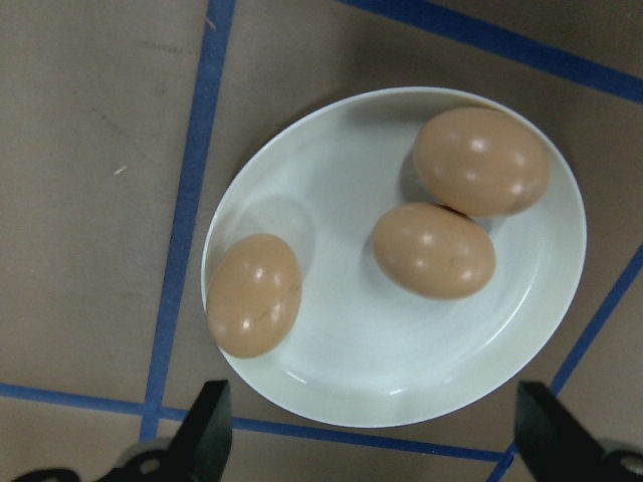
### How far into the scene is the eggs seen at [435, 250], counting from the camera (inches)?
7.4 inches

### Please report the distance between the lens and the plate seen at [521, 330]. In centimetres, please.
25.4 centimetres

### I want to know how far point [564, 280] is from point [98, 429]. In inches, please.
10.8 inches

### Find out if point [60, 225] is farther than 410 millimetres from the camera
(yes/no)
No

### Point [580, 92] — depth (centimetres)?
20.7 centimetres

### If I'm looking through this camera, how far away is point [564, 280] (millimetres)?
235 millimetres

